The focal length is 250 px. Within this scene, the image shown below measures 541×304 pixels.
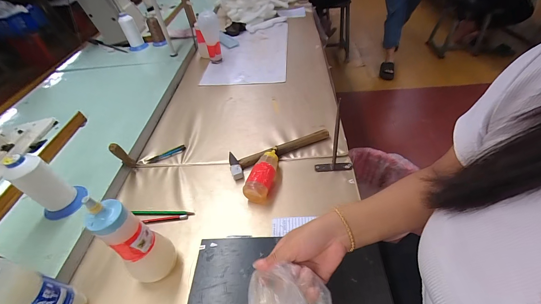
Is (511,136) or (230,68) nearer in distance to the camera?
(511,136)

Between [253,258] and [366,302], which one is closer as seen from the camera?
[366,302]

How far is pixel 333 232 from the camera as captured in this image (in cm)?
32.8

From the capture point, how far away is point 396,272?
438mm

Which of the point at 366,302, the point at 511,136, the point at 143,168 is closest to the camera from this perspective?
the point at 511,136

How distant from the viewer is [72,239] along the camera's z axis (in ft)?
1.53

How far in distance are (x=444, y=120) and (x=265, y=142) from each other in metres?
1.65

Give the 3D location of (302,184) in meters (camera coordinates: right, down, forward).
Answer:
(0.070, 0.071, 0.541)

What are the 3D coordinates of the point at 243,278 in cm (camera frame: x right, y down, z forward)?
(-4.2, 20.0, 39.6)

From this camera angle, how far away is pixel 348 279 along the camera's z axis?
0.38 m

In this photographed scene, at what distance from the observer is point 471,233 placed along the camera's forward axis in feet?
0.71

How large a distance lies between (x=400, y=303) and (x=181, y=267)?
36.6 cm

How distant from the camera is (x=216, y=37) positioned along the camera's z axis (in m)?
1.02

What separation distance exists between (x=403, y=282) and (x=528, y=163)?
32.6 cm

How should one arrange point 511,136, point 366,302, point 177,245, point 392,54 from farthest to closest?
point 392,54
point 177,245
point 366,302
point 511,136

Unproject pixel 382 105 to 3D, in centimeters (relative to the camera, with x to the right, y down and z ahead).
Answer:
(87.3, -36.3, 193.5)

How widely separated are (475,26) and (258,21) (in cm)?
207.0

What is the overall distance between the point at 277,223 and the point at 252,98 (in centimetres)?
43.3

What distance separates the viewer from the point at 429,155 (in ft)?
5.42

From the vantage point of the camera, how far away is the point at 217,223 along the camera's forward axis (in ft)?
1.61

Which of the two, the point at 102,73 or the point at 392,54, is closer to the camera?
the point at 102,73

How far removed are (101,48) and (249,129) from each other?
0.83 metres

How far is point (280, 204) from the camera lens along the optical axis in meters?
0.52
